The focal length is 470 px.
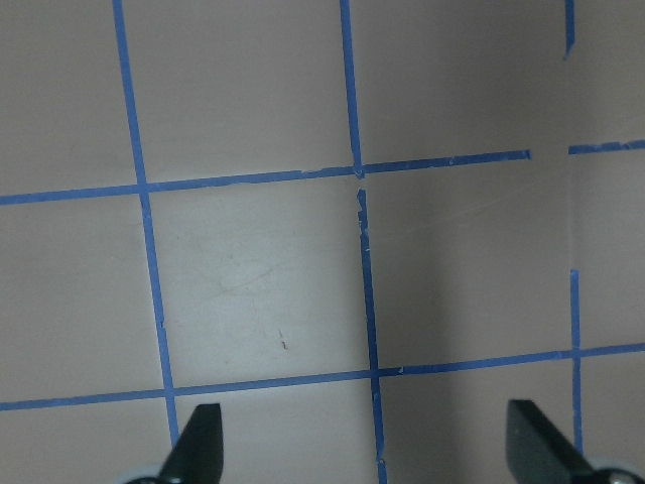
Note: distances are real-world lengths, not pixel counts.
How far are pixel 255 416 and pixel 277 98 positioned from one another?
14.34 inches

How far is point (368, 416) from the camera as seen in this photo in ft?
1.811

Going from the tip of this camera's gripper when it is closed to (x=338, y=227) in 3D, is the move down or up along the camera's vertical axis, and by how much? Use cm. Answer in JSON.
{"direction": "up", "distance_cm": 7.6}

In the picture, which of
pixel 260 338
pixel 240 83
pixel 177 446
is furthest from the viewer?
pixel 260 338

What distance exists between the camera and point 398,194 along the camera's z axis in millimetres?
521

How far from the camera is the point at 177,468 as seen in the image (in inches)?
4.39

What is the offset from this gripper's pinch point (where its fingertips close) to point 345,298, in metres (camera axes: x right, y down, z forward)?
(0.010, 0.005, 0.374)

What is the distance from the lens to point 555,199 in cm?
52.6

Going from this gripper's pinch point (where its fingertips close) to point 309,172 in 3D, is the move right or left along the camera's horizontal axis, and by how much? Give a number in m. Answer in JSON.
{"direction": "left", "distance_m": 0.029}

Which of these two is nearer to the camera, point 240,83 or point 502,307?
point 240,83

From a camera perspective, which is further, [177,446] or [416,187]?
[416,187]

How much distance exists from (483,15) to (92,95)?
0.427m

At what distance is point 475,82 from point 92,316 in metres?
0.499

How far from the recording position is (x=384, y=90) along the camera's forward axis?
50.7cm

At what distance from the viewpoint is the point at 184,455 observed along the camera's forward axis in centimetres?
11.6

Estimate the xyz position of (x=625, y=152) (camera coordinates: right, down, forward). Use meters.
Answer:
(0.336, -0.102, 0.521)

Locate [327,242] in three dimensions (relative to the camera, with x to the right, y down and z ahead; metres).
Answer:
(0.002, -0.002, 0.526)

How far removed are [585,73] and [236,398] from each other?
1.757 feet

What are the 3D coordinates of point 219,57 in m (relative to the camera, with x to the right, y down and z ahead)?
(-0.113, -0.198, 0.498)

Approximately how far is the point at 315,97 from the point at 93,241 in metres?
0.293

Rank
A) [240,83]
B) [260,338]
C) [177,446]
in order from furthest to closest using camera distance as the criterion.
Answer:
[260,338] → [240,83] → [177,446]

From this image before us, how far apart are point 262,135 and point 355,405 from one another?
32.8 cm

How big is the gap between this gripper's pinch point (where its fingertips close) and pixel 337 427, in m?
0.423

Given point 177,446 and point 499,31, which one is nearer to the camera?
point 177,446

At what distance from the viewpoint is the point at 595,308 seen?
0.543 metres

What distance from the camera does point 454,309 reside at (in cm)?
53.9

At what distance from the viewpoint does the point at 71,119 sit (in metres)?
0.502
